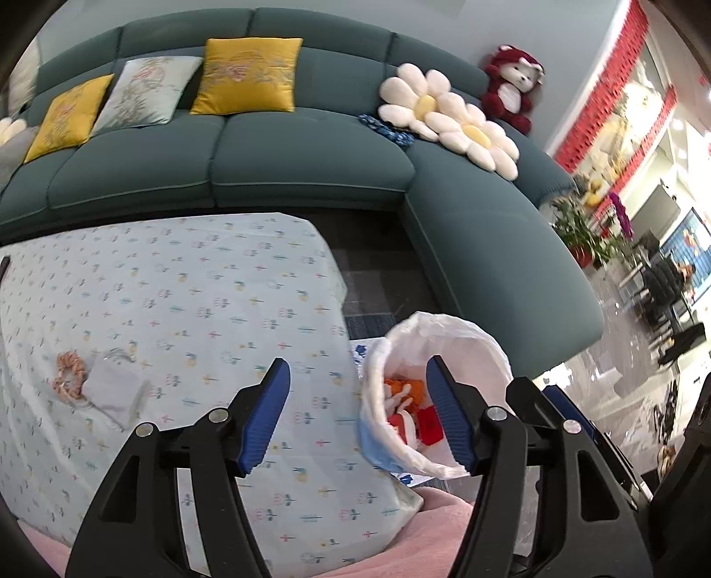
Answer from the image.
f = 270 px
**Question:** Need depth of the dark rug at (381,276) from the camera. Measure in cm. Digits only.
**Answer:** 110.1

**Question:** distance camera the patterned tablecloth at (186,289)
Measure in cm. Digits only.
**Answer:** 35.9

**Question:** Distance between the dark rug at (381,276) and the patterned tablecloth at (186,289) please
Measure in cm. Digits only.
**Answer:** 82.6

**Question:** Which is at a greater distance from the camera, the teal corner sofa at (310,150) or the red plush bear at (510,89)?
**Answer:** red plush bear

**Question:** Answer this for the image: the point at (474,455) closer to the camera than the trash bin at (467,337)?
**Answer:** yes

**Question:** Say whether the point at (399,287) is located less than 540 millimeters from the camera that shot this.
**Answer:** no

